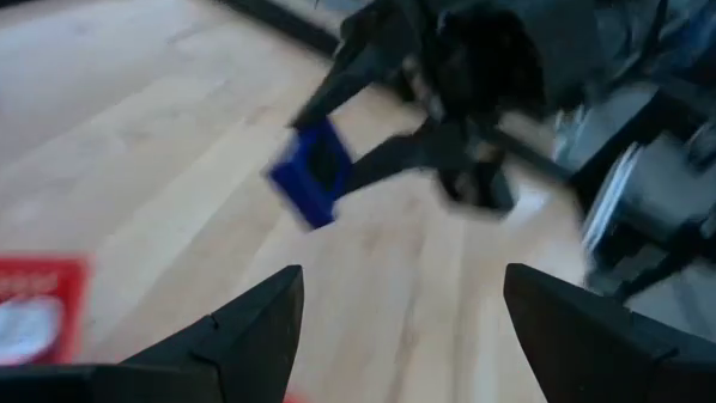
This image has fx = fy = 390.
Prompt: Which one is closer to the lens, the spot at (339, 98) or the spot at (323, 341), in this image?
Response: spot at (339, 98)

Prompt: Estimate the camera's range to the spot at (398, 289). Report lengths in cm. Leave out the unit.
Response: 35.0

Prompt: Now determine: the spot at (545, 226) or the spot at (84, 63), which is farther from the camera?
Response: spot at (545, 226)

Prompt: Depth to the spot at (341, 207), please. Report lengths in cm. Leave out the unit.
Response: 39.3

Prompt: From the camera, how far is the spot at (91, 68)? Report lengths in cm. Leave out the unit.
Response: 38.9

